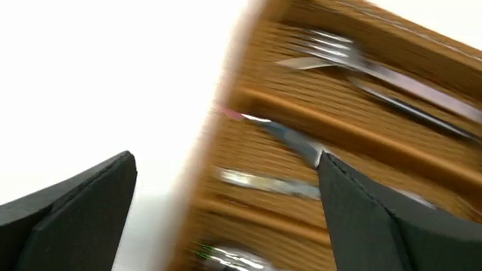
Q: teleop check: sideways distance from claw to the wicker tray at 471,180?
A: right 0.203 metres
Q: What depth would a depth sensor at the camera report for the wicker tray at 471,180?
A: approx. 0.291 metres
